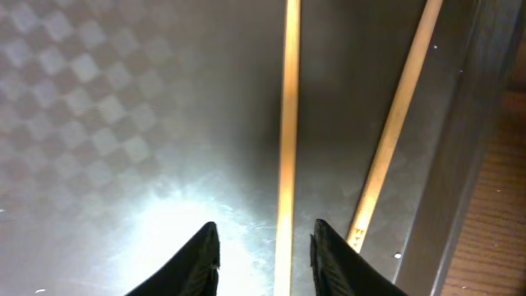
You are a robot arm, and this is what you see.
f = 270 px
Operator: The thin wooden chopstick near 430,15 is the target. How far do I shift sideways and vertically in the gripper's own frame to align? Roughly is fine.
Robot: right: 85 millimetres, then up: 76 millimetres
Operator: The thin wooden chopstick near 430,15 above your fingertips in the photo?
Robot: yes
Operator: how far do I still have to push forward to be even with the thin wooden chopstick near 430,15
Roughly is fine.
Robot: roughly 76 millimetres
